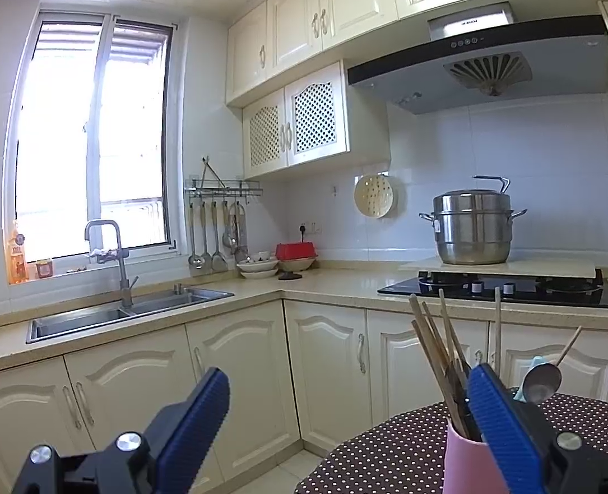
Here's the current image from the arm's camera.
> How far into the scene is the surface at <332, 87>, counting from the camera?
~1.40 metres
> Where along the depth axis is the surface at <575, 319>, counting from the camera?
~0.60 metres
> please estimate depth for the surface at <119, 120>
~1.51 metres
> In this image, is the surface at <553, 345> over 0.3 metres away from the camera? Answer yes or no.
Yes
> Please determine whether the surface at <203, 27> is closer to the camera than the surface at <354, 127>. Answer yes or no.
No
> Checking: how far is the surface at <234, 77> from the surface at <553, 345>?
~1.88 metres
> Find the distance between the surface at <234, 77> and the camera.
~1.73 metres
